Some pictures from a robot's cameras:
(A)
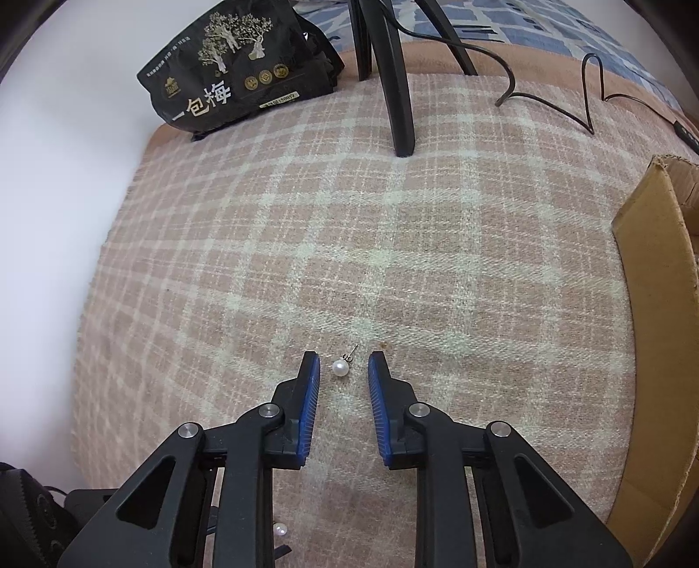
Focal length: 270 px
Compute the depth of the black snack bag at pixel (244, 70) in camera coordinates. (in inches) 7.6 inches
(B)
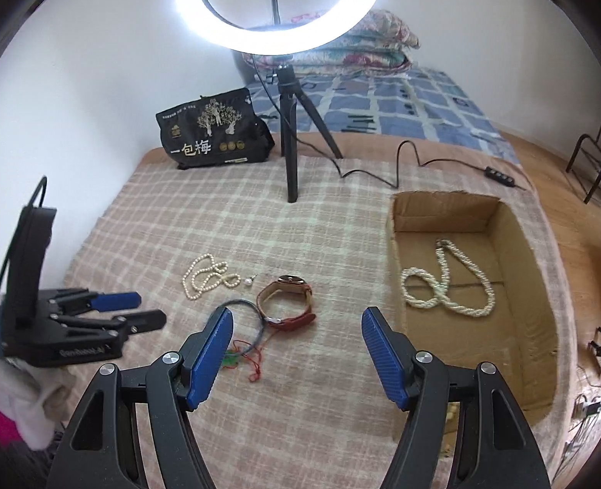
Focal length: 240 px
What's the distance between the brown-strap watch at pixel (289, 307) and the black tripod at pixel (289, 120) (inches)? 9.6 inches
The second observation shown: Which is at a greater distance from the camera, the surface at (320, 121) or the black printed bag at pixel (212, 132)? the black printed bag at pixel (212, 132)
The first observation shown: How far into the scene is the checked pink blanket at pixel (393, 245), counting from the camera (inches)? 5.6 inches
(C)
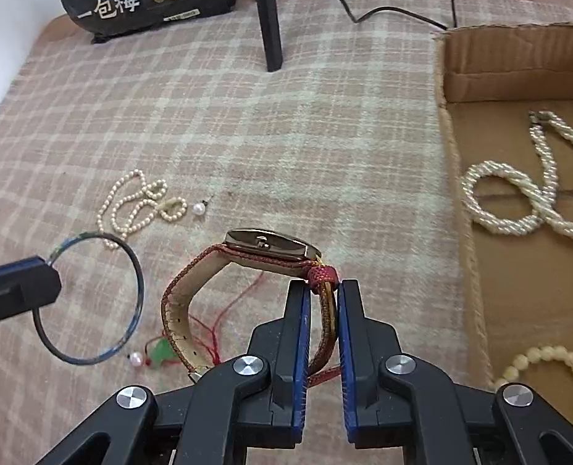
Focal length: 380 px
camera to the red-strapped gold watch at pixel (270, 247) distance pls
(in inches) 5.0 inches
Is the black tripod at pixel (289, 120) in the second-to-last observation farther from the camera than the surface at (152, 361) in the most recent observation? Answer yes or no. yes
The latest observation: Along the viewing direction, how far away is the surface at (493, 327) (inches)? 6.7 inches
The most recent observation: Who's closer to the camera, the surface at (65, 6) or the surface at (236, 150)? the surface at (236, 150)
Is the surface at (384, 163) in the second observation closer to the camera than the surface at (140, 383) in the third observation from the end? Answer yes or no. no
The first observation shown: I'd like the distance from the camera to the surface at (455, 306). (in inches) 4.8 inches
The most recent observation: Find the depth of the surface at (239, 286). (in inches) 8.9 inches
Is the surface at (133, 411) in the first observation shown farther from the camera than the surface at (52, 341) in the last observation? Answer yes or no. no
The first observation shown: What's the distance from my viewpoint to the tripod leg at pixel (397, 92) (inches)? 5.4 inches
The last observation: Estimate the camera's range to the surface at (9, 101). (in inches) 17.7 inches
